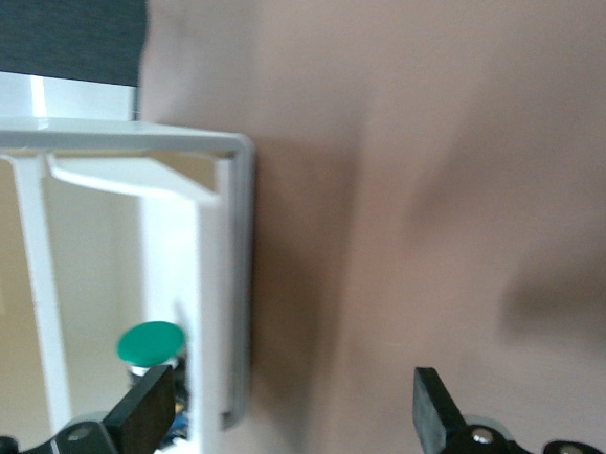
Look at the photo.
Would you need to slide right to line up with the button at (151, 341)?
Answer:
no
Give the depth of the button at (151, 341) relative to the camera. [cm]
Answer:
33.0 centimetres
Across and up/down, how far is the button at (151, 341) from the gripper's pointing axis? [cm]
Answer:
12.7 centimetres left, then 3.9 centimetres down
